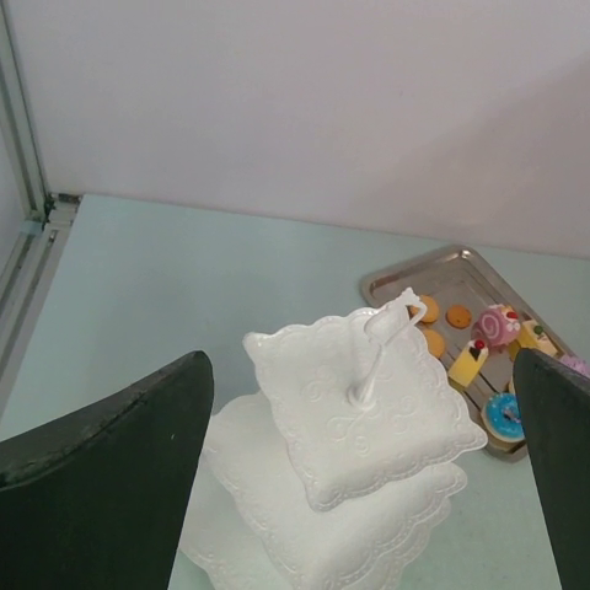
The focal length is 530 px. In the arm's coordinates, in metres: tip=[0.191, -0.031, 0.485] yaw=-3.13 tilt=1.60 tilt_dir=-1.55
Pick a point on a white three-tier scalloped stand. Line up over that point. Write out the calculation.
White three-tier scalloped stand: pixel (330, 479)
Spot straight below the gripper: below the picture
Offset right in the picture ≈ 0.034 m
Offset up in the picture ≈ 0.058 m
Picture right, in the arm's axes = (cos(yaw), sin(yaw)) = (cos(-3.13), sin(-3.13)) = (-1.000, -0.012)
Picture up, in the arm's axes = (-sin(yaw), cos(yaw)) = (0.012, -1.000)
Move = offset right × picture right + offset up × picture up = 0.034 × (-1.000, -0.012) + 0.058 × (0.012, -1.000) = (-0.033, -0.058) m
Goal = tip + move = (0.191, -0.031) + (-0.033, -0.058) = (0.158, -0.089) m
Length of the move = √((-0.033)² + (-0.058)²) = 0.067 m
Lined up before the move (within 0.02 m)? 0.067 ≥ 0.02, so no
